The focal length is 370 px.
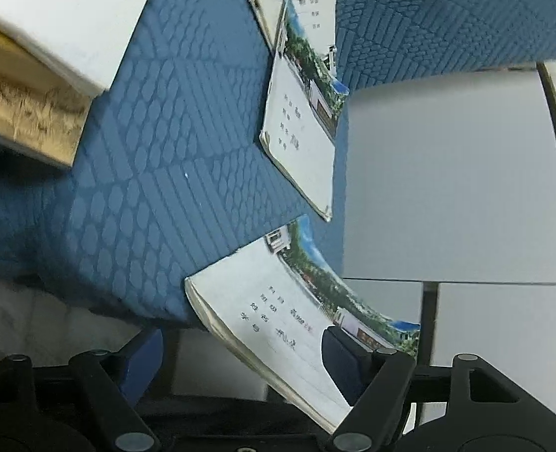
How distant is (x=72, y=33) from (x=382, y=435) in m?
0.142

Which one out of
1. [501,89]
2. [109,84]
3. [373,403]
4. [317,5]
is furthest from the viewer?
[501,89]

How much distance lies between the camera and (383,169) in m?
0.607

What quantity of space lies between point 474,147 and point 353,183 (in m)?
0.220

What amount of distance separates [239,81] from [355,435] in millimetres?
273

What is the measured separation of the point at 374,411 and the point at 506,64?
583mm

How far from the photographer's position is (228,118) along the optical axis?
0.266 m

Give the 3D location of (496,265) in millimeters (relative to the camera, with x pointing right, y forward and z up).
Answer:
(331, 485, -54)

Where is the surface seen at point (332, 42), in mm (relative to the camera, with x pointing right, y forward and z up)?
(78, 462, 252)

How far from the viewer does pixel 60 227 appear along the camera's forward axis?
14.6 cm

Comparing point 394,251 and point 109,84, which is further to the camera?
point 394,251

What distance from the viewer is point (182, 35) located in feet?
0.718

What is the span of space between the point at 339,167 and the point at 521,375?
1.327 ft

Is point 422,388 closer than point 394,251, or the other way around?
point 422,388

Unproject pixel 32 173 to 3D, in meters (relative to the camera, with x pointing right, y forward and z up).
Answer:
(-0.117, 0.148, 0.027)

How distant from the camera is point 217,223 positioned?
25.1 cm

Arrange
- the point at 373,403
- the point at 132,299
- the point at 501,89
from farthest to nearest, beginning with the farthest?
the point at 501,89 > the point at 132,299 > the point at 373,403

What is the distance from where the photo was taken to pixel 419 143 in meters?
0.584

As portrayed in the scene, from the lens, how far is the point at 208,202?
9.50 inches

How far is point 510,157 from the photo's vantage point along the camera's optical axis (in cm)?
50.2

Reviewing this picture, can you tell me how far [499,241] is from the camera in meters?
0.490

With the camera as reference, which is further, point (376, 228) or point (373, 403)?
point (376, 228)

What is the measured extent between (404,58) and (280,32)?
0.248 meters
